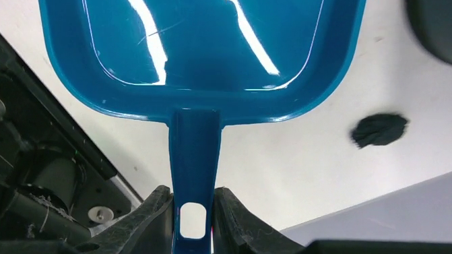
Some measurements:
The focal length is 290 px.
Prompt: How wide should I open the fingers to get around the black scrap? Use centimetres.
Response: Approx. 3.3 centimetres

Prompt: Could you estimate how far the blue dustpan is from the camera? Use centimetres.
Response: Approx. 12.3 centimetres

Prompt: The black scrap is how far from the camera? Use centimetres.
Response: Approx. 29.8 centimetres

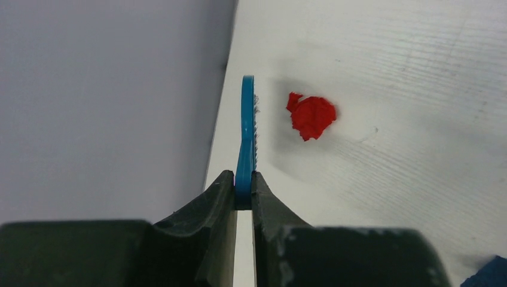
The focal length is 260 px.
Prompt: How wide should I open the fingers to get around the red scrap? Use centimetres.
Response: Approx. 5.2 centimetres

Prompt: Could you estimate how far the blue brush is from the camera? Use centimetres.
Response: Approx. 17.6 centimetres

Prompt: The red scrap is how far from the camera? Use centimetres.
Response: Approx. 26.1 centimetres

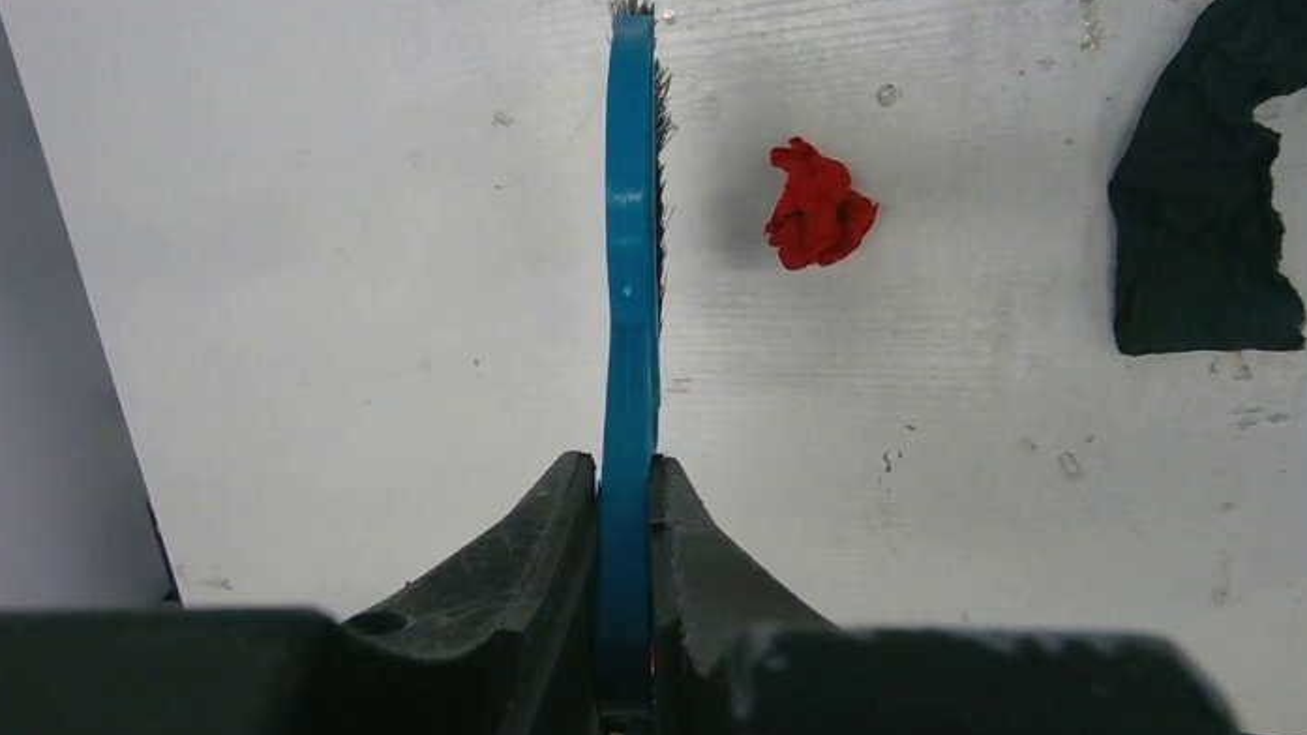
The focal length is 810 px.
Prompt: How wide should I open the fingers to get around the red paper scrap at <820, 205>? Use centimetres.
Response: Approx. 3.3 centimetres

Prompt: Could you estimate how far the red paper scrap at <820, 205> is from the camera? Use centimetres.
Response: Approx. 25.9 centimetres

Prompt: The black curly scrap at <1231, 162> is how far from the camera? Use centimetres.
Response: Approx. 22.9 centimetres

